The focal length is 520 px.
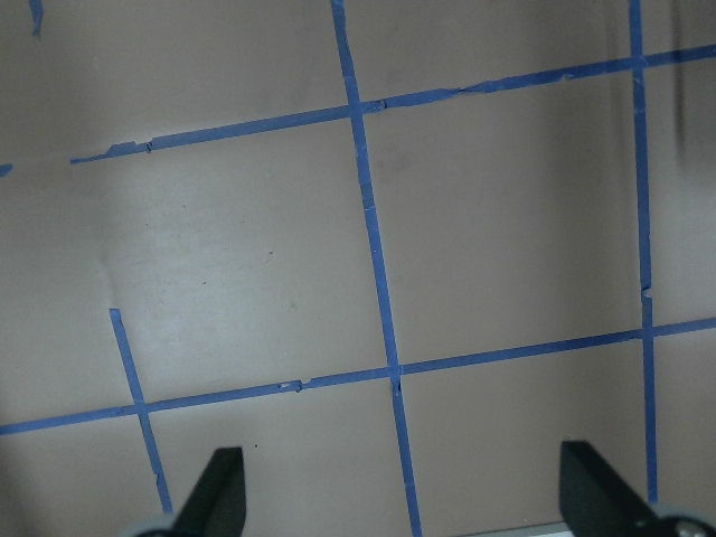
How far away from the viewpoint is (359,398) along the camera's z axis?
49.9 centimetres

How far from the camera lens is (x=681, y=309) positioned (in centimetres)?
47.8

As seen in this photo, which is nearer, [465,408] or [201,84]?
[201,84]

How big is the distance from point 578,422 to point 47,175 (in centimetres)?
53.9

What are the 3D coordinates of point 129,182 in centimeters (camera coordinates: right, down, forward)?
(-20.1, -7.5, 45.3)

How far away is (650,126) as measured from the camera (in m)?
0.441

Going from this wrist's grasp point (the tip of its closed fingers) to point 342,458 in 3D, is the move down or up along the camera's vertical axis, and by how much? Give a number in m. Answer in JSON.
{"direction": "down", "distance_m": 0.129}

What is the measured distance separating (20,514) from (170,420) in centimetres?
19.6

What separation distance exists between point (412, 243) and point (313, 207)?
93 millimetres

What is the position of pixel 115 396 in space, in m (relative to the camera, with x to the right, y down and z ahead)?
(-0.234, 0.123, 0.498)

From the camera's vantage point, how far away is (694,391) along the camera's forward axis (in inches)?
19.56

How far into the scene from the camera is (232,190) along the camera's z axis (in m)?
0.454

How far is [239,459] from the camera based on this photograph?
0.466 ft

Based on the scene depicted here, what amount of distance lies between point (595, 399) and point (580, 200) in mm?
193

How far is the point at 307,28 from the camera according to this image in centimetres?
42.4

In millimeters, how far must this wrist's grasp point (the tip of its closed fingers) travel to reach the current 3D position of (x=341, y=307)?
320

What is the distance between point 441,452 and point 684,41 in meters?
0.422

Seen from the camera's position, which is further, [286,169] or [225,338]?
[225,338]

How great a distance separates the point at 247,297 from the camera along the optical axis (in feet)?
1.562

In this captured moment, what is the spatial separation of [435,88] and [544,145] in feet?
0.345

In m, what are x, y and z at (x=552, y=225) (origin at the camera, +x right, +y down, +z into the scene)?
(0.170, -0.038, 0.461)

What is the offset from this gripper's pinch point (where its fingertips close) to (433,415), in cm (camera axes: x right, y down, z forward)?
(5.9, 8.4, 34.3)

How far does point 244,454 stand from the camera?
51.3cm

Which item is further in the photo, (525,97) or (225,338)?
(225,338)

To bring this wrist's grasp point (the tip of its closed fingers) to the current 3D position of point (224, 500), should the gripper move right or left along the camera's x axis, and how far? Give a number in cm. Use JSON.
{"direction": "left", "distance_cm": 4.4}
